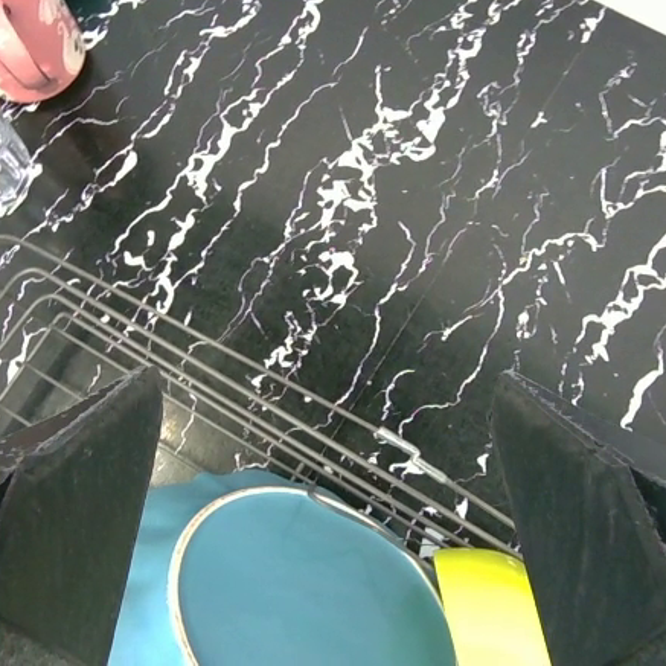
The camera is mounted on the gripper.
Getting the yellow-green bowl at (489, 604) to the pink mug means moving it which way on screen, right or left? Left.
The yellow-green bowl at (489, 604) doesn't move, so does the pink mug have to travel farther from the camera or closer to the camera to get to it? Closer.
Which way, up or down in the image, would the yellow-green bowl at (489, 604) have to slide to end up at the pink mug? Up.
